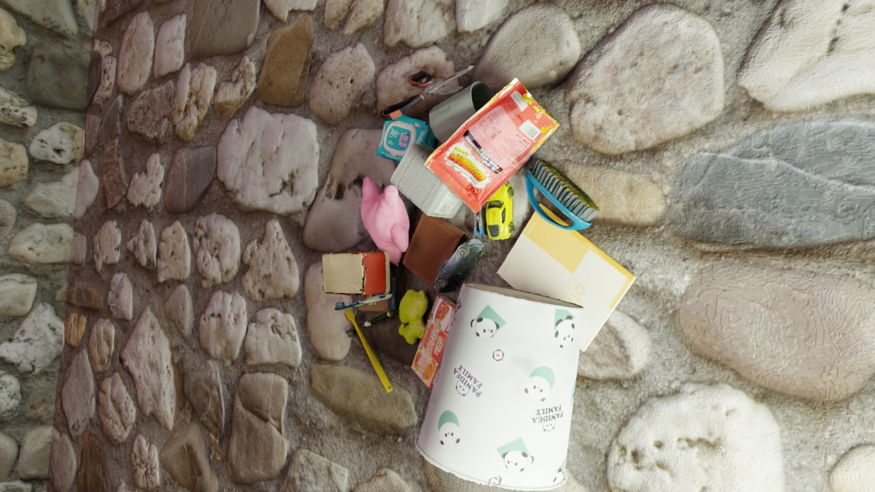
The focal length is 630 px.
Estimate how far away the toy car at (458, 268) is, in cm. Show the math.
Opposite edges: (479, 239), (437, 292)
Actual span parallel to the image plane ≈ 12.0 cm
Apparent span = √((479 − 437)² + (292 − 239)²) = 68 px
Distance = focal length × actual span / apparent span = 630 × 12.0 / 68 = 111.2 cm
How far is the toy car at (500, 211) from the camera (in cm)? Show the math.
Opposite edges: (504, 183), (504, 240)
Actual span parallel to the image plane ≈ 9.7 cm
Apparent span = 240 − 183 = 57 px
Distance = focal length × actual span / apparent span = 630 × 9.7 / 57 = 107.2 cm
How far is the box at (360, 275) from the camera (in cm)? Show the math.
Opposite edges: (322, 274), (390, 271)
Actual span parallel to the image plane ≈ 13.5 cm
Apparent span = √((390 − 322)² + (274 − 271)²) = 68 px
Distance = focal length × actual span / apparent span = 630 × 13.5 / 68 = 125.1 cm
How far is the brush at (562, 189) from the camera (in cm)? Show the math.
Opposite edges: (526, 171), (589, 226)
Actual span parallel to the image plane ≈ 13.2 cm
Apparent span = √((589 − 526)² + (226 − 171)²) = 84 px
Distance = focal length × actual span / apparent span = 630 × 13.2 / 84 = 99.0 cm
